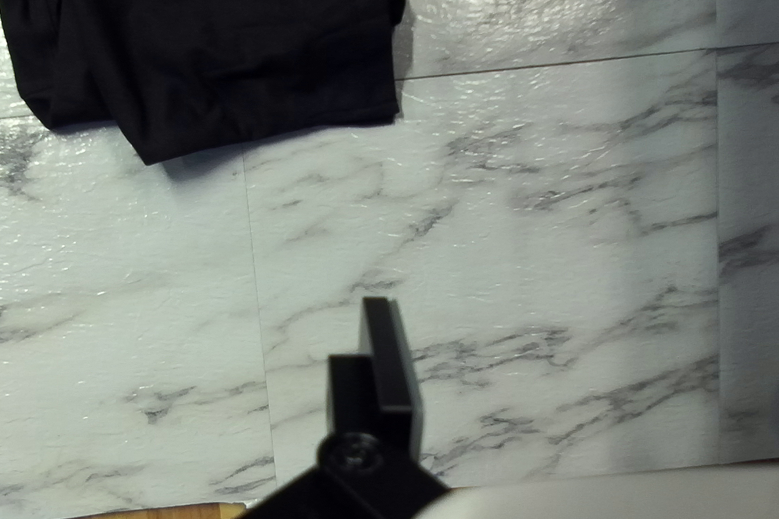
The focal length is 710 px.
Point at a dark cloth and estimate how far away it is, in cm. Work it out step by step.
Pixel: (213, 44)
Opposite edges: (10, 54), (391, 54)
Apparent size = 391 − 10 = 381 px
Real size ≈ 23.7 cm
Distance = focal length × real size / apparent size = 710 × 23.7 / 381 = 44.2 cm
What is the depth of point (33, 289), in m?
0.472
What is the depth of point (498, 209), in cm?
46.7
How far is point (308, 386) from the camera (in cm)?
48.4
